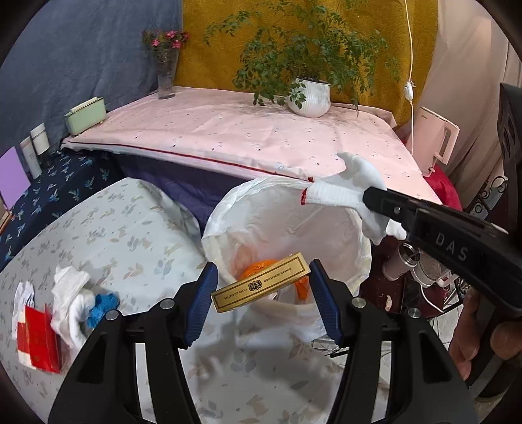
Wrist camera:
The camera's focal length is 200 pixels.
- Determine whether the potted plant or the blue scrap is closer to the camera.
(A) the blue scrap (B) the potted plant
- (A) the blue scrap
